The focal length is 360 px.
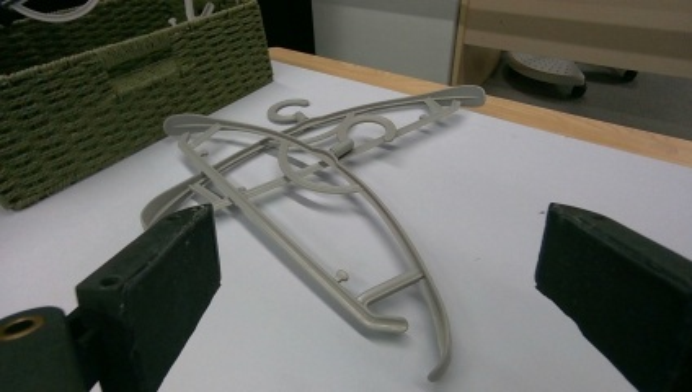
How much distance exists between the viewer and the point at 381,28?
1570 mm

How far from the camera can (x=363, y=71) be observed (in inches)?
24.45

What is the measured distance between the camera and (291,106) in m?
0.50

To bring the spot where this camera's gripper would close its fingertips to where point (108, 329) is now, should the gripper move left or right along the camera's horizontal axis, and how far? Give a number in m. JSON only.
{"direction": "left", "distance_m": 0.049}

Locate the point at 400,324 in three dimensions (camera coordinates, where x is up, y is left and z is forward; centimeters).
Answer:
(-8.6, -3.7, 23.8)

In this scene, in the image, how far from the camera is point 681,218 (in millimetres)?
299

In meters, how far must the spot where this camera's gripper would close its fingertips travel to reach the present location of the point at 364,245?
0.20

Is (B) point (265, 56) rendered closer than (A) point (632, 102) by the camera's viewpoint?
Yes

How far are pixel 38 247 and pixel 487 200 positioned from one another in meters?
0.42

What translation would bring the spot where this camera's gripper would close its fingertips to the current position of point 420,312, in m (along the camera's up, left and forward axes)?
(-0.077, -0.045, 0.141)

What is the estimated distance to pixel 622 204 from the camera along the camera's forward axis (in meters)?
0.32

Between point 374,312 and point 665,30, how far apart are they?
1.39 metres

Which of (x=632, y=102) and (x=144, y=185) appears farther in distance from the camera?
(x=632, y=102)

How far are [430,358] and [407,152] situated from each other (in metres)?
0.23

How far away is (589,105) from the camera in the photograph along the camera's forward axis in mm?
1582

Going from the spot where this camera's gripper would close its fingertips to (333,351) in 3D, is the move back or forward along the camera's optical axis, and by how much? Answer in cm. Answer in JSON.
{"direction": "forward", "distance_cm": 12.4}

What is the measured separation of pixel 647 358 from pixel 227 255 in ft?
0.95

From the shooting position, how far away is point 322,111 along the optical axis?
1.590ft

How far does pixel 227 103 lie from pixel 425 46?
1219 millimetres

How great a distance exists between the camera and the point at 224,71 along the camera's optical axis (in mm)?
499

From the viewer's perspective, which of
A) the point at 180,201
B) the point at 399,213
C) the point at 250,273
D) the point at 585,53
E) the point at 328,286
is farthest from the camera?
the point at 585,53

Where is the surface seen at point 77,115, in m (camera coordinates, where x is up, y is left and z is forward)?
(0.087, 0.290, 0.381)

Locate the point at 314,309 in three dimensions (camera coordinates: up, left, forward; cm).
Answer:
(-8.4, 2.3, 26.2)

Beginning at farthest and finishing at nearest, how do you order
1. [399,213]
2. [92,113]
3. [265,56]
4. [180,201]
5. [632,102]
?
[632,102] → [265,56] → [92,113] → [180,201] → [399,213]

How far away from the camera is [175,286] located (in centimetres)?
7.2

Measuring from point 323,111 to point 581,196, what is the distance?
0.32 meters

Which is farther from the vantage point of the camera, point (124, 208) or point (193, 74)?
point (193, 74)
